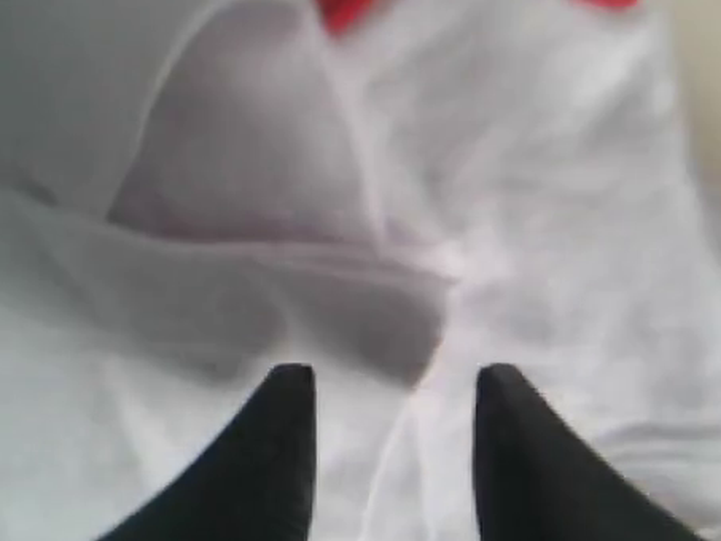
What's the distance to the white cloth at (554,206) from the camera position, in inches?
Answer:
4.8 in
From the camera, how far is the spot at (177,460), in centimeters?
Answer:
14.1 cm
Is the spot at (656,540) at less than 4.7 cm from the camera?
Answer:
no
